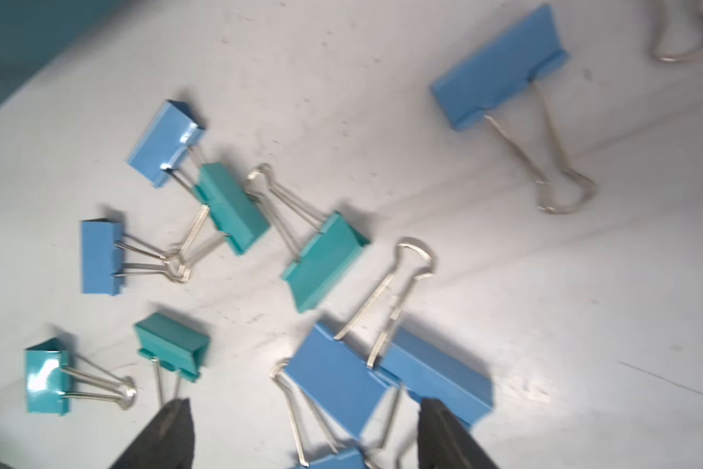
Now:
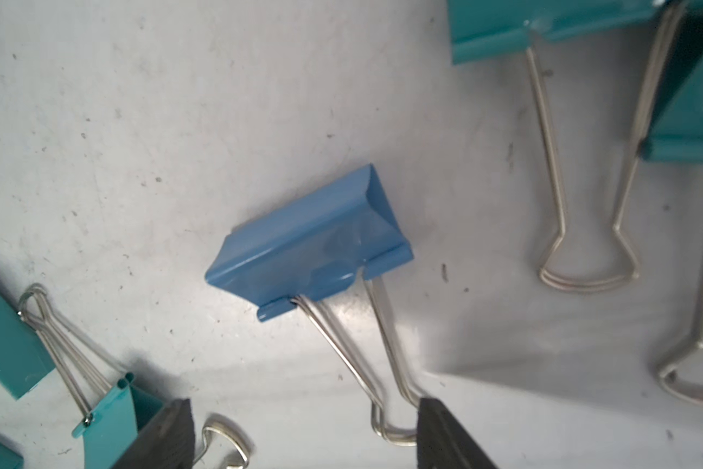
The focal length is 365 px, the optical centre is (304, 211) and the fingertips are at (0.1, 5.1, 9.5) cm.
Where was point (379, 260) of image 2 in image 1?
[546, 65]
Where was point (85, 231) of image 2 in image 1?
[313, 112]
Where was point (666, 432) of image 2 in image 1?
out of view
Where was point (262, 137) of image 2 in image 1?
[456, 16]
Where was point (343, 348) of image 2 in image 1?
[516, 147]
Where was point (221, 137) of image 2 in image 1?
[427, 23]
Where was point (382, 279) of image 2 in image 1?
[543, 90]
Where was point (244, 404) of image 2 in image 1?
[431, 221]
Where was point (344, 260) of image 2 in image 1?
[519, 77]
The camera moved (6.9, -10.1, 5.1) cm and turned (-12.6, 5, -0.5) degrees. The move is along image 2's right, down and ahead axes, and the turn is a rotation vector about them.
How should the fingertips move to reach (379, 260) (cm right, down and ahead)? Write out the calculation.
Same point in image 1: (546, 65)
Lens distortion: small
With the camera's turn undone = (546, 65) rotated by (12.6, -5, 0.5) degrees = (529, -25)
Shift in y = -25 - 260 = -285 px
Pixels from centre = -25 - 211 = -236 px
Depth = (focal length * move down - pixels from centre * move ahead) / shift = (365 * (-10.1) - (-236) * 5.1) / (-285) = (-3686.5 - (-1203.6)) / (-285) = -2482.9 / (-285) = 8.7 cm
Right of the camera = (x - centre x) * depth / focal length = (379 - 304) * 8.7 / 365 = 1.8 cm
Down from the camera = (y - centre y) * depth / focal length = (260 - 211) * 8.7 / 365 = 1.2 cm
Offset = (right, down, depth) - fingertips = (1.8, 1.2, 8.7) - (0.1, 5.1, 9.5) = (1.7, -3.9, -0.8) cm
Between the fingers? no
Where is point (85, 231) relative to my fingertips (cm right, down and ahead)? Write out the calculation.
Same point in image 1: (313, 112)
Lens distortion: small
With the camera's turn undone = (313, 112) rotated by (12.6, -5, 0.5) degrees = (282, 18)
Shift in y = 18 - 231 = -213 px
Pixels from centre = 18 - 211 = -193 px
Depth = (focal length * move down - pixels from centre * move ahead) / shift = (365 * (-10.1) - (-193) * 5.1) / (-213) = (-3686.5 - (-984.3)) / (-213) = -2702.2 / (-213) = 12.7 cm
Right of the camera = (x - centre x) * depth / focal length = (85 - 304) * 12.7 / 365 = -7.6 cm
Down from the camera = (y - centre y) * depth / focal length = (231 - 211) * 12.7 / 365 = 0.7 cm
Offset = (right, down, depth) - fingertips = (-7.6, 0.7, 12.7) - (0.1, 5.1, 9.5) = (-7.7, -4.4, 3.2) cm
Between the fingers? no
